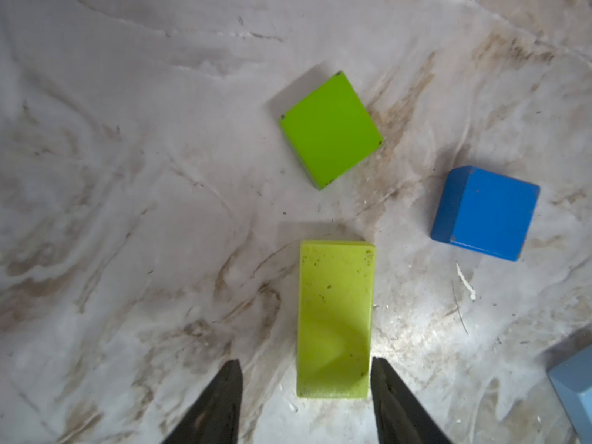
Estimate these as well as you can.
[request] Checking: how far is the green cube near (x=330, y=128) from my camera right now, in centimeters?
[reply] Roughly 9.4 centimeters.
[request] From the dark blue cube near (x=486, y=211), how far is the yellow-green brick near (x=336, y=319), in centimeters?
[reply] My estimate is 7.1 centimeters.
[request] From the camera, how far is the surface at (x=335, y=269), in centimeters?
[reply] 9.8 centimeters or so.
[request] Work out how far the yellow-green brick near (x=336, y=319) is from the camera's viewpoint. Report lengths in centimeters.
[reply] 9.9 centimeters, roughly.
